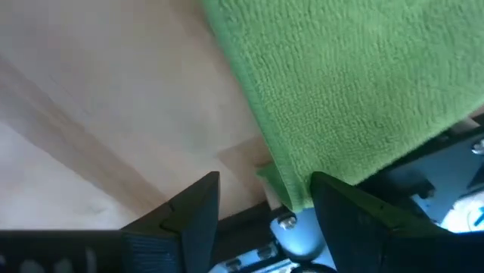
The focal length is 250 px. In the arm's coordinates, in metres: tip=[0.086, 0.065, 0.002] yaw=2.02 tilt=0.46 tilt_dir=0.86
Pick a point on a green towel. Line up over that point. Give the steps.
Green towel: at (358, 70)
Going straight down, the gripper lands at: (256, 150)
Error right in the image ≈ 0.037 m
Error up in the image ≈ 0.042 m
Image right, in the arm's axes = (cos(yaw), sin(yaw)) = (cos(2.02), sin(2.02)) = (-0.434, 0.901)
Image up, in the arm's axes = (-sin(yaw), cos(yaw)) = (-0.901, -0.434)
Move = error right × image right + error up × image up = 0.037 × (-0.434, 0.901) + 0.042 × (-0.901, -0.434) = (-0.054, 0.015) m
New position = tip + move = (0.086, 0.065) + (-0.054, 0.015) = (0.032, 0.080) m
Distance to move = √((-0.054)² + 0.015²) = 0.056 m
Lined up already (within 0.02 m)? 0.056 ≥ 0.02, so no
